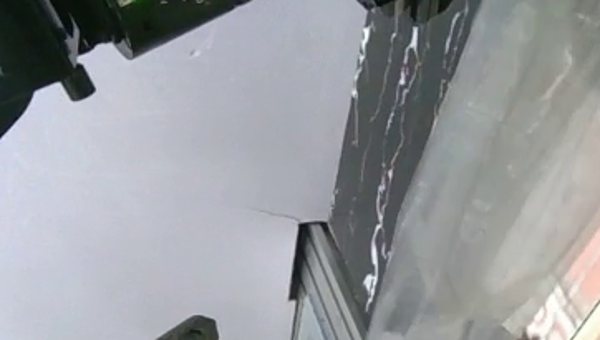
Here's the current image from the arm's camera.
At what distance from the camera does point (43, 201) appear? In mm, please. Answer in JSON.
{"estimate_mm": 661}

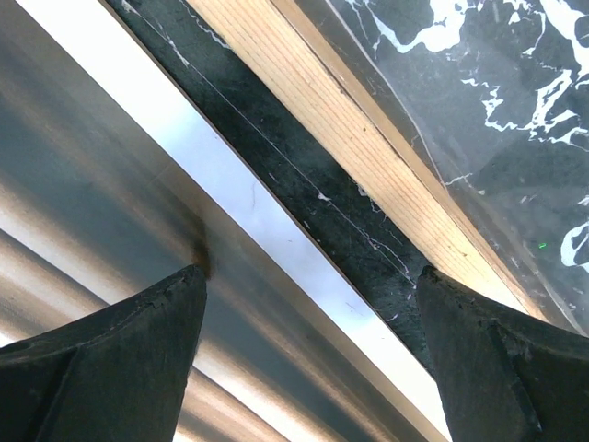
At what distance from the camera does point (328, 280) appear? In mm, please. Answer in JSON.
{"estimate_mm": 158}

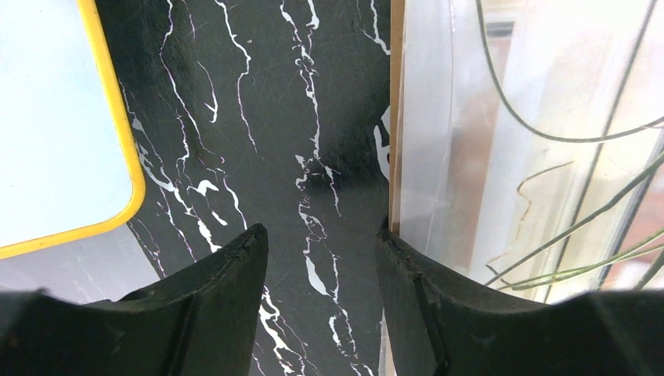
At what distance from the camera does point (69, 173) appear? In mm, please. Answer in JSON.
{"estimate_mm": 150}

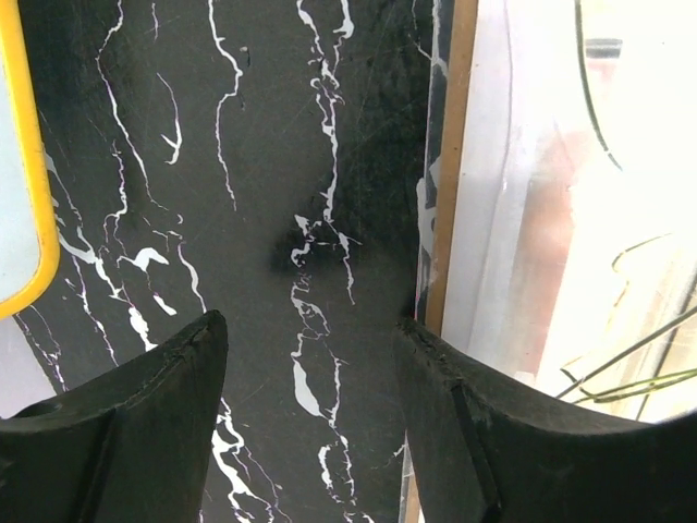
At what distance from the camera does point (235, 263) appear? In mm, please. Answer in JSON.
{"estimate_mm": 160}

